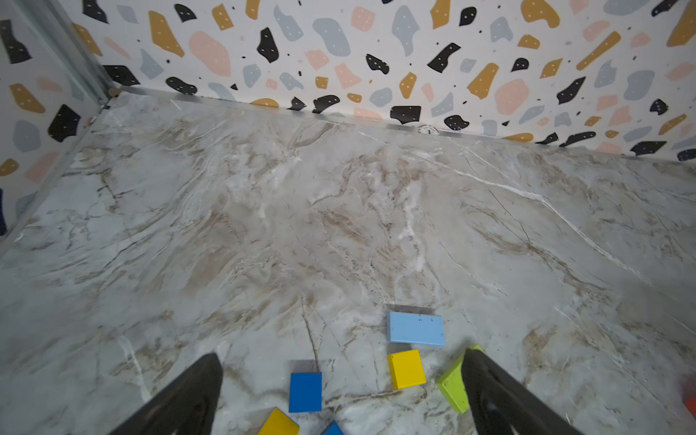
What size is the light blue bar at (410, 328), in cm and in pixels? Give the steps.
Physical size ≈ 6.4 cm
Edge pixels: (387, 326), (444, 331)
Size in pixels = √((444 − 387)² + (331 − 326)²) = 57 px
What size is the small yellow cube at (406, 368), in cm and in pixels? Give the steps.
Physical size ≈ 3.3 cm
Edge pixels: (391, 372), (422, 366)
Size in pixels = √((422 − 391)² + (372 − 366)²) = 32 px
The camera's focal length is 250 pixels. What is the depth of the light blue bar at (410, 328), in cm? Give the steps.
Depth = focal length × physical size ÷ size in pixels = 250 × 6.4 ÷ 57 = 28.1 cm
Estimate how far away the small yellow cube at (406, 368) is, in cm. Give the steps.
Depth = focal length × physical size ÷ size in pixels = 250 × 3.3 ÷ 32 = 25.8 cm
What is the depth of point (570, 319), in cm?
31.0
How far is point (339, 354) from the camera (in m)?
0.263
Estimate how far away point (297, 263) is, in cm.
30.3
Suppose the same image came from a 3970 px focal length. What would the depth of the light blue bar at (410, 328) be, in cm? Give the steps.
Depth = focal length × physical size ÷ size in pixels = 3970 × 6.4 ÷ 57 = 445.8 cm
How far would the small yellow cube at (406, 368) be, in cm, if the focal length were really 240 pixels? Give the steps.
Depth = focal length × physical size ÷ size in pixels = 240 × 3.3 ÷ 32 = 24.8 cm
